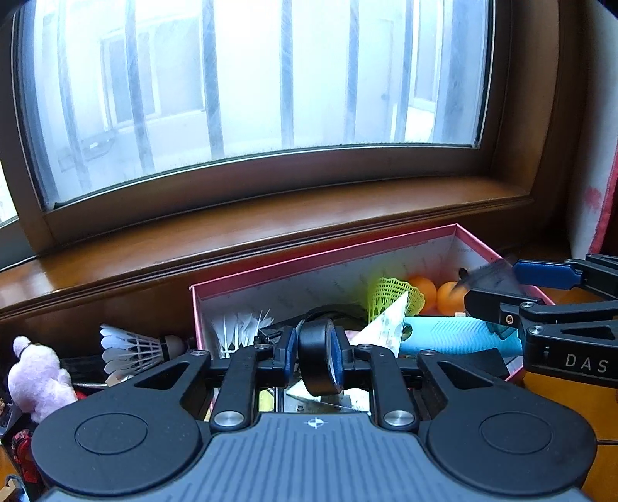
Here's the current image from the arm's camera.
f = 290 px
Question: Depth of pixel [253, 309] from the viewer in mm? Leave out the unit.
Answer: 236

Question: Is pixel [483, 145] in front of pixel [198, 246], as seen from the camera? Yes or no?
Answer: No

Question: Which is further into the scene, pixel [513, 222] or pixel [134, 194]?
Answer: pixel [513, 222]

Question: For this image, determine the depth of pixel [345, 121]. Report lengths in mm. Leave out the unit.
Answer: 466

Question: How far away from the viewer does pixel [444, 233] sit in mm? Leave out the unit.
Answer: 293

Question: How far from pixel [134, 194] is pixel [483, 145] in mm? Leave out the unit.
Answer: 528

